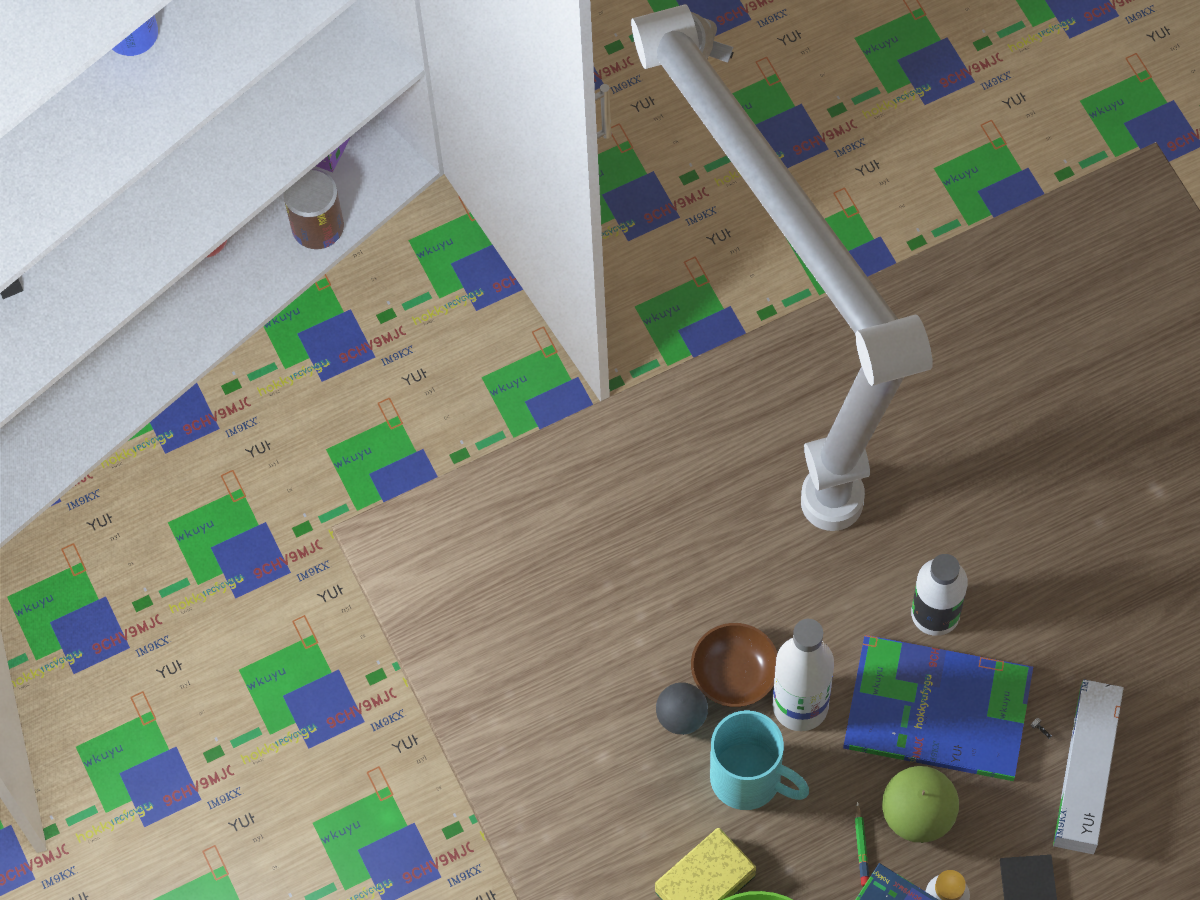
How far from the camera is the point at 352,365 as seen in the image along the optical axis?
456.5 centimetres

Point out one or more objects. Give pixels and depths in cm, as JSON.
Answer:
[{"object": "bottle", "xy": [939, 595], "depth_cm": 346.5}, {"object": "ball", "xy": [681, 708], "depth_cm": 348.1}]

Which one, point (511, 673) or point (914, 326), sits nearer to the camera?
point (914, 326)

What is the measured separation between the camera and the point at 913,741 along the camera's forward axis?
350.3 centimetres

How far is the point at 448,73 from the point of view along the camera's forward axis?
430.2 cm

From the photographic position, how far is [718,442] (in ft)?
11.995

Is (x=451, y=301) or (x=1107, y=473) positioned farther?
(x=451, y=301)

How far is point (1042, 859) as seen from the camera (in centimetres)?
345.6

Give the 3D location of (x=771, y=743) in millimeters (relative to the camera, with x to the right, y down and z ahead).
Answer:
(180, 309, 3472)

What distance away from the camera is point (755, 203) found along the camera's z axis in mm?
4647

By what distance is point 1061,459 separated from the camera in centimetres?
363.9

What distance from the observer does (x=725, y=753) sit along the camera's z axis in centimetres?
351.3

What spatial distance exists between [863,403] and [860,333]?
0.568ft

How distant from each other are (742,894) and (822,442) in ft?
1.586

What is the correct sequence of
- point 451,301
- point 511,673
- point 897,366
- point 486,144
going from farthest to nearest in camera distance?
point 451,301 → point 486,144 → point 511,673 → point 897,366

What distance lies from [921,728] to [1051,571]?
23.6 cm

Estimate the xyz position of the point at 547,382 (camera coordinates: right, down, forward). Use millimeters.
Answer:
(-72, -93, 4548)

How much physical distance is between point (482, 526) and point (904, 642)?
479mm
